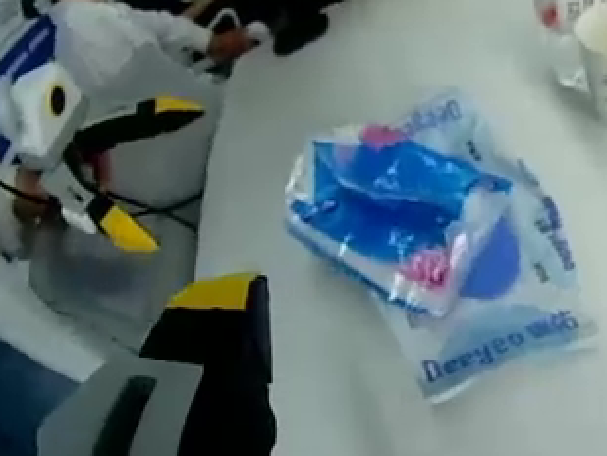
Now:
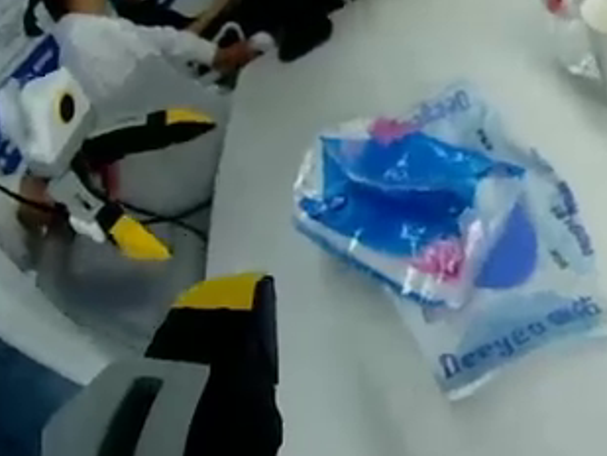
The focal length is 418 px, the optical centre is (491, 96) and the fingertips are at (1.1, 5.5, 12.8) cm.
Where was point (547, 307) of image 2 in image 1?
[526, 319]
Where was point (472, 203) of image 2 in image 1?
[458, 216]
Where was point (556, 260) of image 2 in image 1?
[539, 273]
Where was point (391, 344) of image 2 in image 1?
[377, 348]
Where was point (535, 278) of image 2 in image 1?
[516, 290]
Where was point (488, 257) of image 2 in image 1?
[472, 268]
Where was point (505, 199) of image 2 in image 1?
[491, 212]
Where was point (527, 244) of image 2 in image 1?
[510, 256]
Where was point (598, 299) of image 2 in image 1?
[576, 314]
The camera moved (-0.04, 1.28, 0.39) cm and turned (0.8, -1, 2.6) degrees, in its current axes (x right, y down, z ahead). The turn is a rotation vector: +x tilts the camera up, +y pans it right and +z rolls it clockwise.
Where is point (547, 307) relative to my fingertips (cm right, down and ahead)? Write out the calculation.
Same point in image 1: (526, 319)
Lens distortion: too large to triangulate
Estimated depth: about 20.5 cm
Right of the camera: about 3.0 cm
Down from the camera: about 11.5 cm
From the fingertips = (right, down, depth) - fingertips = (3.0, 11.5, 20.5) - (1.1, 5.5, 12.8) = (1.9, 6.0, 7.7) cm
Would the fingertips close on that exact spot? no
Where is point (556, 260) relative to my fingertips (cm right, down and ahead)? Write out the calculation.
Same point in image 1: (539, 273)
Lens distortion: too large to triangulate
Estimated depth: about 22.8 cm
Right of the camera: about 3.8 cm
Down from the camera: about 9.6 cm
From the fingertips = (right, down, depth) - fingertips = (3.8, 9.6, 22.8) - (1.1, 5.5, 12.8) = (2.7, 4.1, 10.0) cm
Would the fingertips close on that exact spot? no
